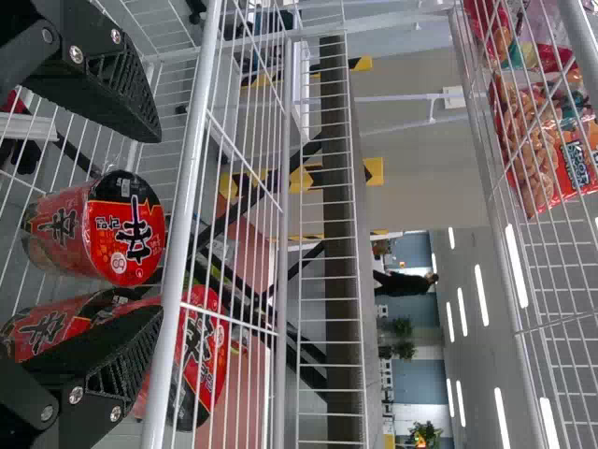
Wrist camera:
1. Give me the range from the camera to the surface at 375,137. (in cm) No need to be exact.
about 173 cm
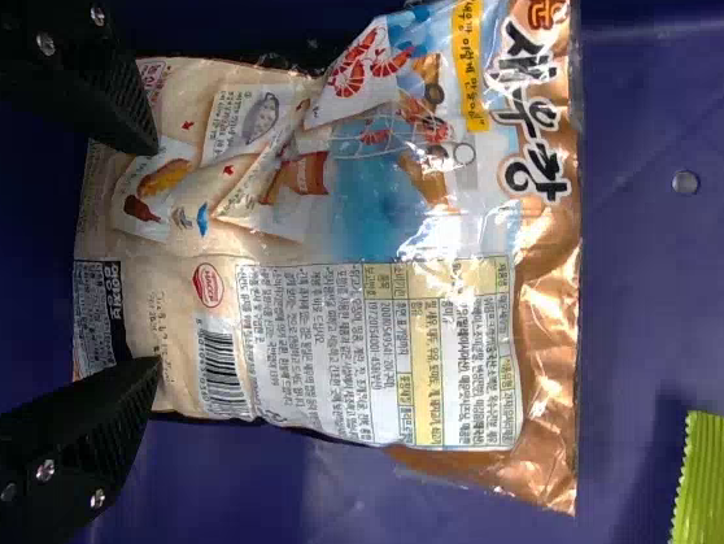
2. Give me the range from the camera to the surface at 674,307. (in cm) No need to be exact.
about 17 cm
